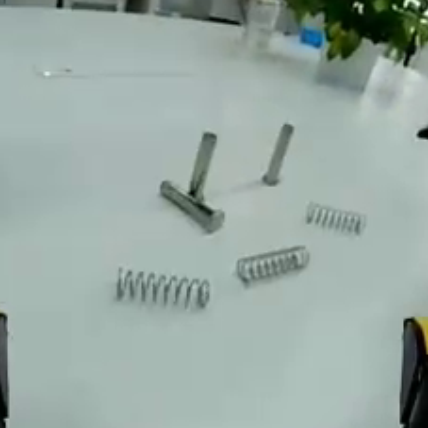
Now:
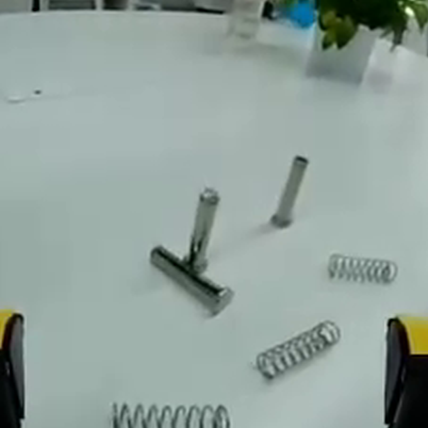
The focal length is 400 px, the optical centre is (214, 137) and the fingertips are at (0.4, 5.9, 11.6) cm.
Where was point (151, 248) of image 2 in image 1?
[160, 182]
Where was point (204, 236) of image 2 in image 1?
[203, 175]
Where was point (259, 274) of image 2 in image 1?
[247, 213]
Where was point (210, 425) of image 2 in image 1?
[194, 296]
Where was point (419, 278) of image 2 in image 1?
[388, 232]
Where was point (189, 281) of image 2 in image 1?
[189, 206]
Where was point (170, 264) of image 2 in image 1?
[175, 193]
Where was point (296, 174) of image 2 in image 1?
[284, 139]
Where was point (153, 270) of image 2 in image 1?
[160, 198]
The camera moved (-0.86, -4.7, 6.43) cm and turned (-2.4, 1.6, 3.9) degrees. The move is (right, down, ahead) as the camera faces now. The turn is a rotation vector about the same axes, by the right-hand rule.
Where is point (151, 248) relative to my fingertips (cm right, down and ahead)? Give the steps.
Same point in image 1: (160, 182)
Lens distortion: small
With the camera's turn undone = (160, 182) rotated by (2.4, -1.6, -3.9) degrees = (151, 169)
Parallax in y = 169 - 248 = -79 px
Pixels from centre = 169 - 137 = 32 px
Depth = (focal length * move down - pixels from centre * move ahead) / parallax = (400 * (-4.7) - 32 * 6.43) / (-79) = (-1880 - 205.76) / (-79) = -2085.76 / (-79) = 26.4 cm
Right of the camera: about -4.3 cm
Down from the camera: about 7.6 cm
Offset = (right, down, depth) - fingertips = (-4.3, 7.6, 26.4) - (0.4, 5.9, 11.6) = (-4.7, 1.7, 14.8) cm
Between the fingers? no
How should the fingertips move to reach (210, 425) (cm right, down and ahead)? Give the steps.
Same point in image 1: (194, 296)
Lens distortion: too large to triangulate
Depth by eye: about 15.2 cm
Right of the camera: about -0.2 cm
Down from the camera: about 13.5 cm
Offset = (right, down, depth) - fingertips = (-0.2, 13.5, 15.2) - (0.4, 5.9, 11.6) = (-0.6, 7.6, 3.6) cm
Between the fingers? no
